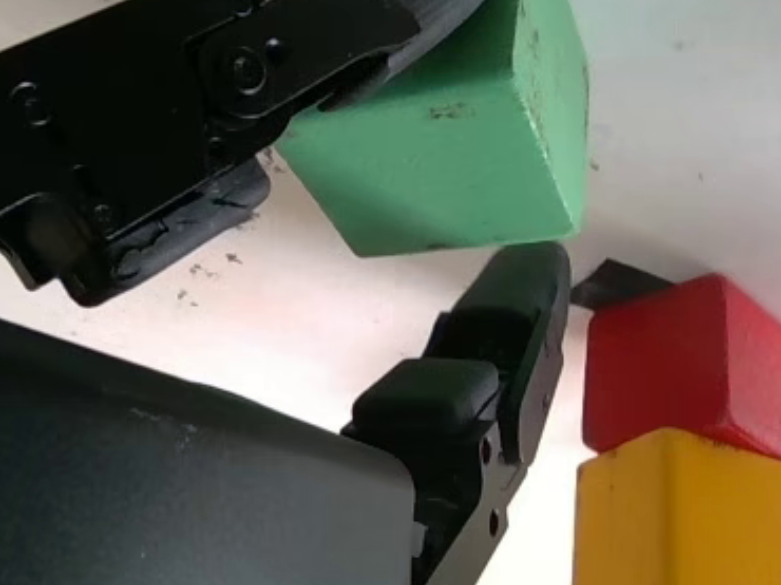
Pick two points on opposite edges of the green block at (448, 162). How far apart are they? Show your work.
True span ~ 6.5 cm
Edge pixels: (362, 255), (576, 25)
Apparent span = sqrt((576 - 362)**2 + (255 - 25)**2) = 314 px
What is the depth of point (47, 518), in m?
0.061
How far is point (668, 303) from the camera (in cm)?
24.9
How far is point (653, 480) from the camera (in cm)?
22.1
